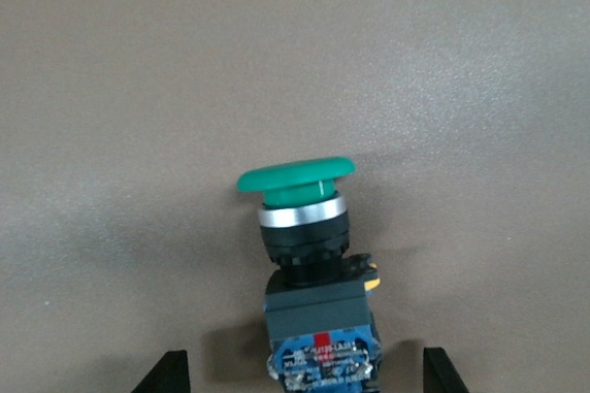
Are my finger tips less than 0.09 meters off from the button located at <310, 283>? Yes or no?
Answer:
Yes
